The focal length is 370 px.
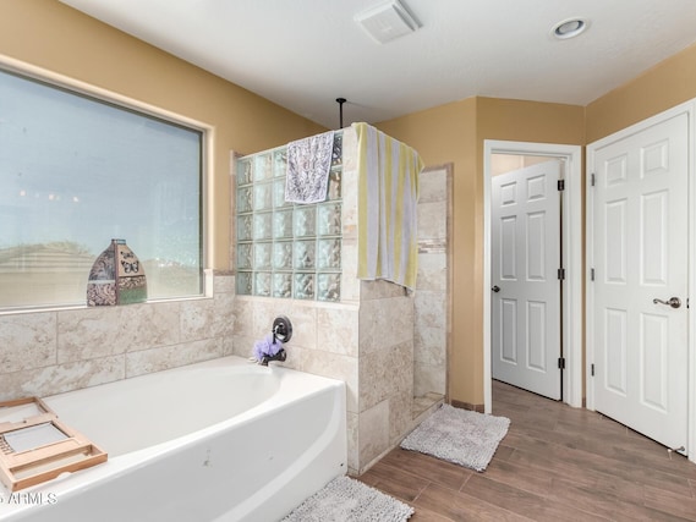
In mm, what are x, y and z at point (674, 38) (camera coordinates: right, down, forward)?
(1809, -1232, 1961)

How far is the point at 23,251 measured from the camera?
1.81 metres

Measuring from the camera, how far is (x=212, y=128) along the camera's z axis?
2499 millimetres

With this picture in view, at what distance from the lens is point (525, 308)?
319 centimetres

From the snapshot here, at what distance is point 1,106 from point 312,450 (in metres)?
2.15

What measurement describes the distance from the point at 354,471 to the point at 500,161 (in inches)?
132

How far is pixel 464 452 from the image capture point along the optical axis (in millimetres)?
2104

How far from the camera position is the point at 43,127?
6.11ft

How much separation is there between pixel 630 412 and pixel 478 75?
2485 mm

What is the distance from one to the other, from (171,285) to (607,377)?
307 cm

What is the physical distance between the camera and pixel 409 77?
2479mm

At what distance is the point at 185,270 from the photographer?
2.42 meters

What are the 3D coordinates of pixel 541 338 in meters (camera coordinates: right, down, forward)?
(1.63, 0.65, 3.04)

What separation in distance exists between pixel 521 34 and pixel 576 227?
4.94 feet

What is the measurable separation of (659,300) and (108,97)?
3.43 meters

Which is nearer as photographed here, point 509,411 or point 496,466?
point 496,466

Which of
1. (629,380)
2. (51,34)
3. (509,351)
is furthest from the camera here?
(509,351)

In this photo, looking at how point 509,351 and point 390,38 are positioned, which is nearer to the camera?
point 390,38

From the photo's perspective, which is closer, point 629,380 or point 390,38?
point 390,38

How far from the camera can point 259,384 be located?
2.14 metres

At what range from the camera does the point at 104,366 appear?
1.94 metres

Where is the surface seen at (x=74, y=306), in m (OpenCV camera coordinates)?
(-1.39, 0.23, 1.93)

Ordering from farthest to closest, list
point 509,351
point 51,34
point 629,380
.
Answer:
point 509,351
point 629,380
point 51,34
